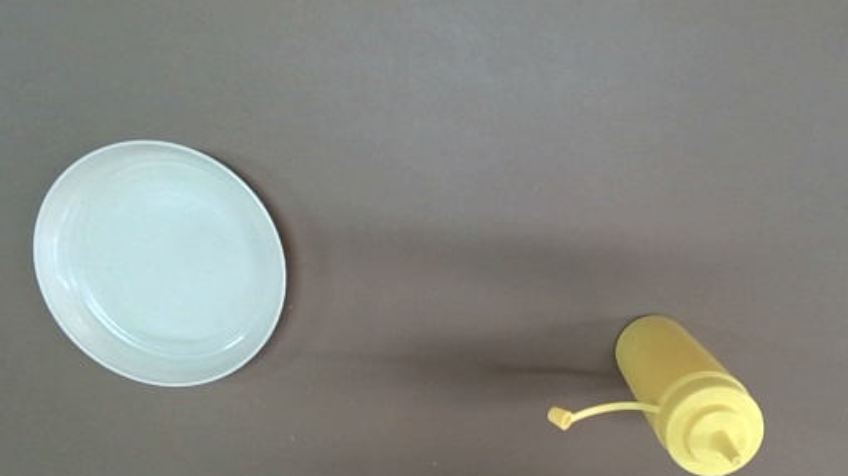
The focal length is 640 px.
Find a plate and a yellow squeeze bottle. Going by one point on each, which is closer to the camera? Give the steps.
Plate: at (156, 251), depth ≈ 52.3 cm
Yellow squeeze bottle: at (702, 417), depth ≈ 38.7 cm
Comparison: 38.7 < 52.3
Answer: yellow squeeze bottle
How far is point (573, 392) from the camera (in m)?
0.563
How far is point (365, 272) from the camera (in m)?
0.534
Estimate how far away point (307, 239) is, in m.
0.527
